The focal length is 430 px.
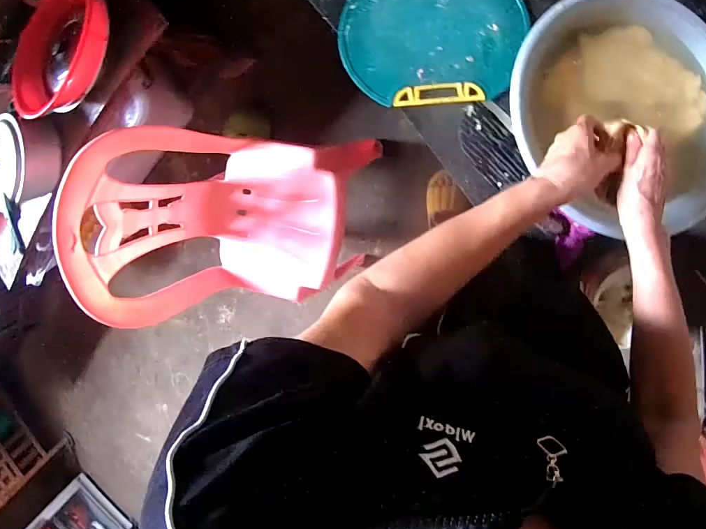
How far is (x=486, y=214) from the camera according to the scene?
1.310 ft

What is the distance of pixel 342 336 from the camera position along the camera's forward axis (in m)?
0.330

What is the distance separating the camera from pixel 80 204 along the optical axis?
2.572ft

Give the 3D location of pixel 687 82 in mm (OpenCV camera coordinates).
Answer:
(503, -288, 467)

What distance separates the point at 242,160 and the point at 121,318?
1.584ft

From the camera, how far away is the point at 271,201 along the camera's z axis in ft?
3.486

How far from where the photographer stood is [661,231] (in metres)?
0.384

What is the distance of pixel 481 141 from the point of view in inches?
24.90

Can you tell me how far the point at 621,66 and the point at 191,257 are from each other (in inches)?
64.14

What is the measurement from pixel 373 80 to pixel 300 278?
55.5 cm

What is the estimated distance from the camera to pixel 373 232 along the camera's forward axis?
4.847 ft

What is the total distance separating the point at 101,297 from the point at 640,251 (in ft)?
3.214

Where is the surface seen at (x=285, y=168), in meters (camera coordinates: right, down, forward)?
(-0.168, -0.230, 1.017)

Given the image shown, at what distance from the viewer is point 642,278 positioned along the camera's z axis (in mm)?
375

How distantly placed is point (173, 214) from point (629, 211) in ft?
3.199

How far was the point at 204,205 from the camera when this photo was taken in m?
1.071

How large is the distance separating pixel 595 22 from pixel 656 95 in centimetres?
14.9

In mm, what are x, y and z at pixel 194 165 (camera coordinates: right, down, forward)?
(-594, -356, 1480)
